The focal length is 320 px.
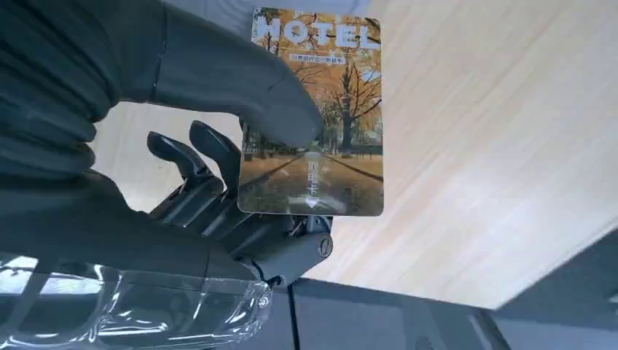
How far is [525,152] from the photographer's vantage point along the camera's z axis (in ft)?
0.831

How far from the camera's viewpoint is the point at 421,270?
345 millimetres

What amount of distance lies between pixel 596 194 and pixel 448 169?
0.181m

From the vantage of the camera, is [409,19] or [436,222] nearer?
[409,19]

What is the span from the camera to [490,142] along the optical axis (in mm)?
240

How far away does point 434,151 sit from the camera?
9.32 inches

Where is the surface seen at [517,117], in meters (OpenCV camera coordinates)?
(0.152, -0.044, 0.229)

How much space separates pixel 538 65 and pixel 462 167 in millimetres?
85

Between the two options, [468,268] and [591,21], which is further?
[468,268]

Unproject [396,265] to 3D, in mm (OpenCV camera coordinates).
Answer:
(91, 91, 328)

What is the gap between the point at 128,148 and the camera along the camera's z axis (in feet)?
0.644

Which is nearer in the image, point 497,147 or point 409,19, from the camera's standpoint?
point 409,19

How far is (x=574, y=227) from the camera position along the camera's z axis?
1.117 feet

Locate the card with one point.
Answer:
(356,135)

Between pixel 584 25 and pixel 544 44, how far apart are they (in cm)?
2.4

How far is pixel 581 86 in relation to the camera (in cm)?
22.1

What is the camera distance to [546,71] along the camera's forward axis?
208mm

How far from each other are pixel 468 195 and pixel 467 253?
0.096 meters
